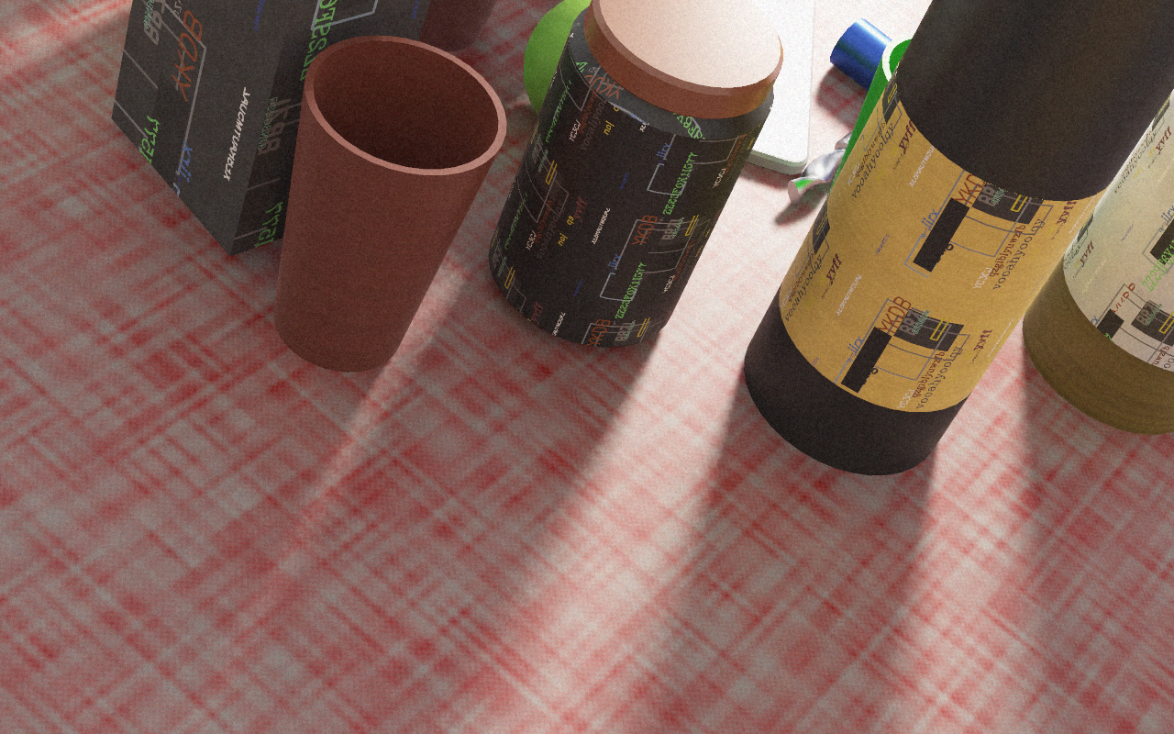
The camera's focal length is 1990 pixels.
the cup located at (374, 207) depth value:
26.8 inches.
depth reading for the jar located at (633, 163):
28.6 inches.
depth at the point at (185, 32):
29.3 inches.
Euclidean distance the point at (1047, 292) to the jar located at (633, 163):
9.5 inches.
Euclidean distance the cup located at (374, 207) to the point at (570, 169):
3.7 inches.
